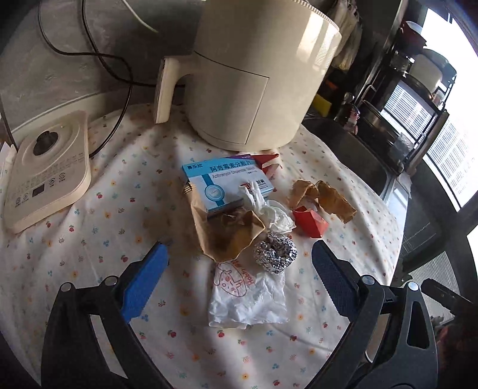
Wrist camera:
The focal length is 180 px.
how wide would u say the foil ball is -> roughly 3.9cm
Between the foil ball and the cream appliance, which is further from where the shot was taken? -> the cream appliance
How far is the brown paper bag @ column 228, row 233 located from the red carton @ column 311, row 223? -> roughly 10.8cm
